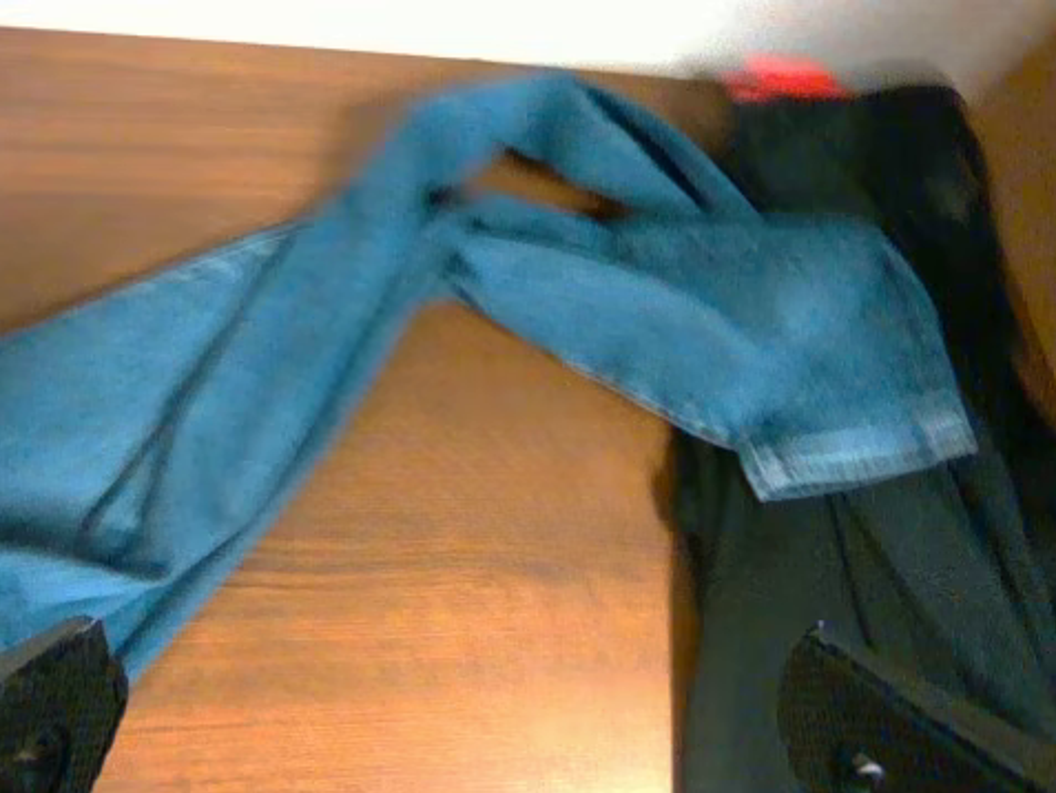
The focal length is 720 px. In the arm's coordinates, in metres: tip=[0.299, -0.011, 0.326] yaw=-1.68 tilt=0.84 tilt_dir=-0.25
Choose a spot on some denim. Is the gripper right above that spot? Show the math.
Denim: at (54, 477)
Where the gripper would land: (359, 688)
Gap right in the picture ≈ -0.180 m
Gap up in the picture ≈ 0.110 m
Picture right, in the arm's axes = (cos(yaw), sin(yaw)) = (cos(-1.68), sin(-1.68)) = (-0.109, -0.994)
Picture up, in the arm's axes = (-sin(yaw), cos(yaw)) = (0.994, -0.109)
Move = gap right × picture right + gap up × picture up = -0.180 × (-0.109, -0.994) + 0.110 × (0.994, -0.109) = (0.129, 0.167) m
Goal = tip + move = (0.299, -0.011) + (0.129, 0.167) = (0.428, 0.156) m
Length of the move = √(0.129² + 0.167²) = 0.211 m
Lined up (within 0.02 m)? 0.211 ≥ 0.02, so no
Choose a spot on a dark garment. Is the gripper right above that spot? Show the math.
Dark garment: at (935, 561)
Where the gripper would land: (359, 688)
Gap right in the picture ≈ 0.338 m
Gap up in the picture ≈ 0.072 m
Picture right, in the arm's axes = (cos(yaw), sin(yaw)) = (cos(-1.68), sin(-1.68)) = (-0.109, -0.994)
Picture up, in the arm's axes = (-sin(yaw), cos(yaw)) = (0.994, -0.109)
Move = gap right × picture right + gap up × picture up = 0.338 × (-0.109, -0.994) + 0.072 × (0.994, -0.109) = (0.035, -0.344) m
Goal = tip + move = (0.299, -0.011) + (0.035, -0.344) = (0.334, -0.355) m
Length of the move = √(0.035² + (-0.344)²) = 0.346 m
Lined up (within 0.02 m)? 0.346 ≥ 0.02, so no
